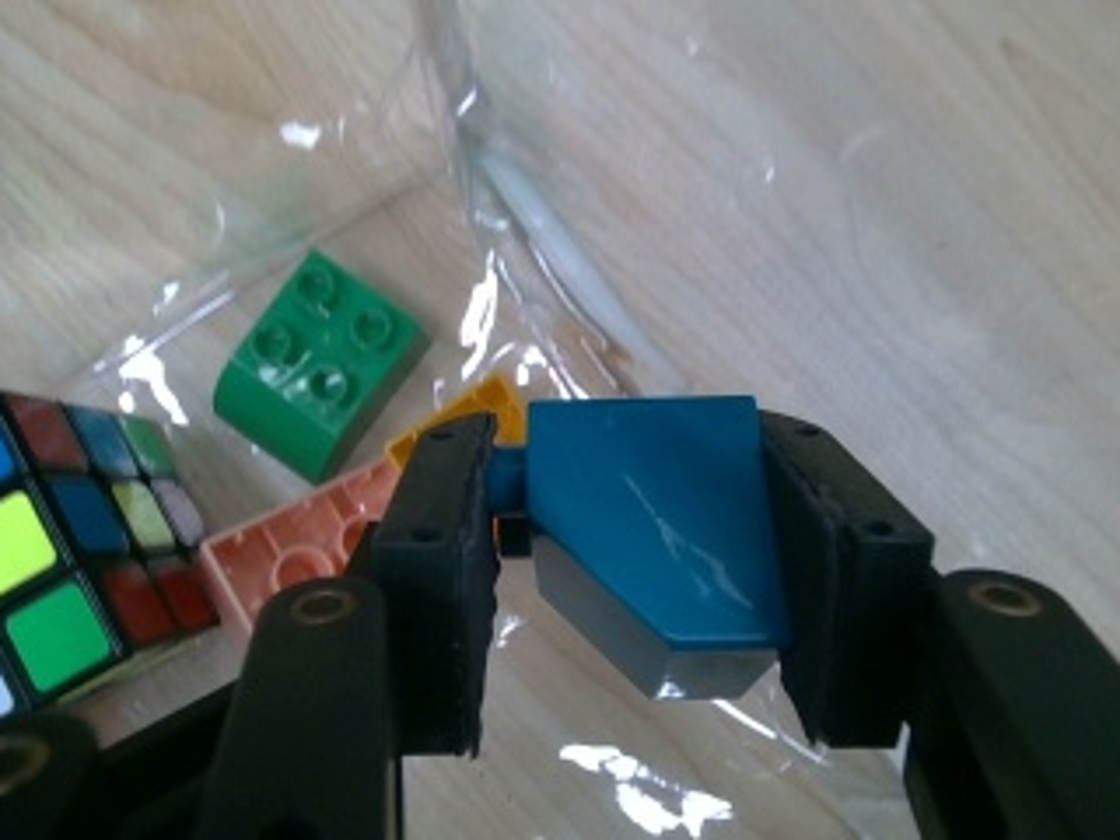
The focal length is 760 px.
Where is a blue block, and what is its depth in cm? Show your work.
Pixel: (645, 481)
Endpoints: (633, 400), (677, 694)
Size in the image = sqrt((677 - 633)**2 + (694 - 400)**2) = 297 px
Physical size ~ 3.9 cm
Depth = focal length * physical size / size in the image = 760 * 3.9 / 297 = 10.0 cm
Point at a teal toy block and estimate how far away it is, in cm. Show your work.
Pixel: (330, 348)
Endpoints: (259, 446), (374, 292)
Size in the image = sqrt((374 - 259)**2 + (446 - 292)**2) = 192 px
Physical size ~ 4.5 cm
Depth = focal length * physical size / size in the image = 760 * 4.5 / 192 = 17.8 cm
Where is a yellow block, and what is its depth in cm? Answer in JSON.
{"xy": [481, 393], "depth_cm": 17.1}
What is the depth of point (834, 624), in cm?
7.4
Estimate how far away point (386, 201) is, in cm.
19.8
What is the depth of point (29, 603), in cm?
12.9
